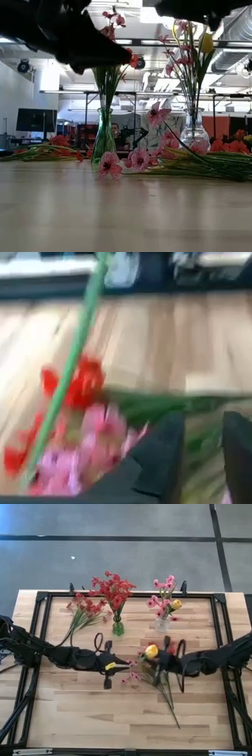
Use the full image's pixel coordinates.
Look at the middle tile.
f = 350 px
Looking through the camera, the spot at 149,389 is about 14.5 in away.
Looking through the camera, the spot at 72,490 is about 9.9 in away.
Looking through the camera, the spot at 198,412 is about 13.0 in away.
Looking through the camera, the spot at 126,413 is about 12.6 in away.
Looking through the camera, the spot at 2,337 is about 19.8 in away.
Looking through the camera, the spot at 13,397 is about 15.5 in away.
